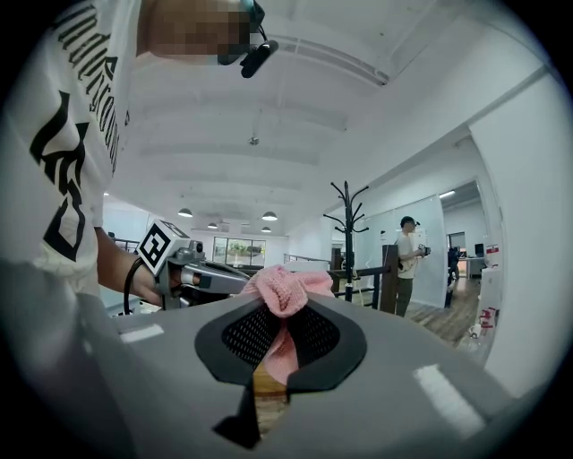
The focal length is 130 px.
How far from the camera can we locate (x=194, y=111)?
1.844 m

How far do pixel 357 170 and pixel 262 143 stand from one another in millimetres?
2222

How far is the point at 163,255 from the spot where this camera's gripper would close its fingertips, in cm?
18.1

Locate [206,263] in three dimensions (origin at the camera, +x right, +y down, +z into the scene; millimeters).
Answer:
(-157, 78, 231)

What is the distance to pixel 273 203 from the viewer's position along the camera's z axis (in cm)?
568.9

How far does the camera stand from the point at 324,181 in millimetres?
3230

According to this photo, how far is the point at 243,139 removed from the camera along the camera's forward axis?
275.5cm

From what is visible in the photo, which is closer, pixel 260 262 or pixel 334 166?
pixel 334 166

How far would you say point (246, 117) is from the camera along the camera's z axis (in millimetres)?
2185

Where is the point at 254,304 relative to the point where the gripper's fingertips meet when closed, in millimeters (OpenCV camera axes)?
(-13, -3, -32)

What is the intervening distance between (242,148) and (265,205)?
9.805 ft

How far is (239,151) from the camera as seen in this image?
313.8 cm

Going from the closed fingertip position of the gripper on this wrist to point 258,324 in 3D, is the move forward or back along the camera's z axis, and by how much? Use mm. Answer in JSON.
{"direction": "back", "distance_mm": 35}

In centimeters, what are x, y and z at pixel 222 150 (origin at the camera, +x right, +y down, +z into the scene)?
(-167.0, -185.2, 301.7)

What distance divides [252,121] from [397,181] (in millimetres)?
3635

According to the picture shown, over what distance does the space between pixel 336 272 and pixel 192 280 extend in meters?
1.253

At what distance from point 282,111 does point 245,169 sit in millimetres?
2167

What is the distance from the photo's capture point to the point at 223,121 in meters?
2.215

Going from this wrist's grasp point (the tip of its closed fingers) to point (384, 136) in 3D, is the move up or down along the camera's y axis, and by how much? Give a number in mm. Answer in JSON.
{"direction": "up", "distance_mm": 1209}

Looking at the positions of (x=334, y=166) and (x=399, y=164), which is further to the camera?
(x=334, y=166)

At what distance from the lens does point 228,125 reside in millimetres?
2343

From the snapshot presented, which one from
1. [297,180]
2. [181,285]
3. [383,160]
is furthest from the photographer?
[297,180]

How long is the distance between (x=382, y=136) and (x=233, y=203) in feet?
17.622

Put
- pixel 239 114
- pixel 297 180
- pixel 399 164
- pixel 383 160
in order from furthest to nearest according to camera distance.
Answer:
pixel 297 180
pixel 239 114
pixel 383 160
pixel 399 164

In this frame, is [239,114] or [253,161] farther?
[253,161]

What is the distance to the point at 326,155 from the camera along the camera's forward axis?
3.126 metres

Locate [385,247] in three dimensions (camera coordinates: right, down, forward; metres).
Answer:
(1.217, 0.314, 1.461)
